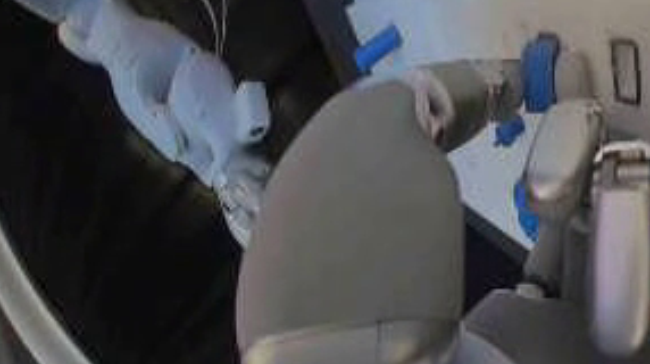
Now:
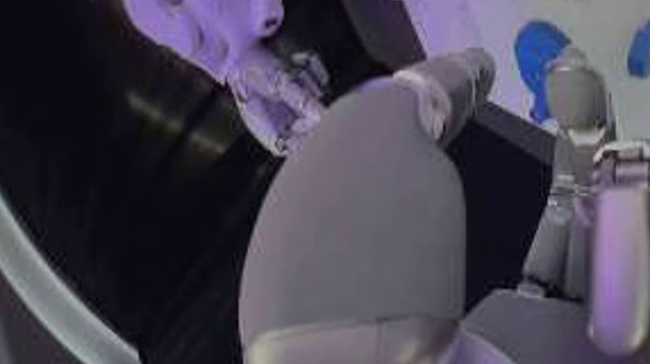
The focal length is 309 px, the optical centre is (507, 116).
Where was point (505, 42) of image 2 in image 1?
[504, 182]
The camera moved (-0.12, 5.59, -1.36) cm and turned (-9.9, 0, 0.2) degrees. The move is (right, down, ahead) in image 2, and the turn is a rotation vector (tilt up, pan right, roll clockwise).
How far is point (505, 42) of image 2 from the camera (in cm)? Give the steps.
Same point in image 1: (504, 182)
Lens distortion: too large to triangulate
Depth by eye: about 29.0 cm
